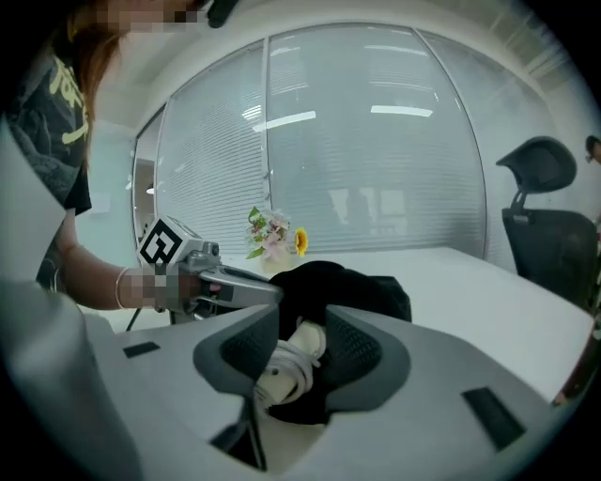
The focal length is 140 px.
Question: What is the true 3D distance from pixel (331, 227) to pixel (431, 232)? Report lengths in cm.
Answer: Roughly 45.6 cm.

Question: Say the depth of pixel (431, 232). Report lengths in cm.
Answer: Roughly 49.0 cm.

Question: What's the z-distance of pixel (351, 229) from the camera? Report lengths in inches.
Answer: Roughly 22.8 in.

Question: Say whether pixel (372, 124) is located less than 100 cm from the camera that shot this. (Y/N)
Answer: Y.

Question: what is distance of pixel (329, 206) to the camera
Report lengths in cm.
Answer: Roughly 58.5 cm.

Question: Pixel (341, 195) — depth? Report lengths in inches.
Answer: Roughly 22.3 in.

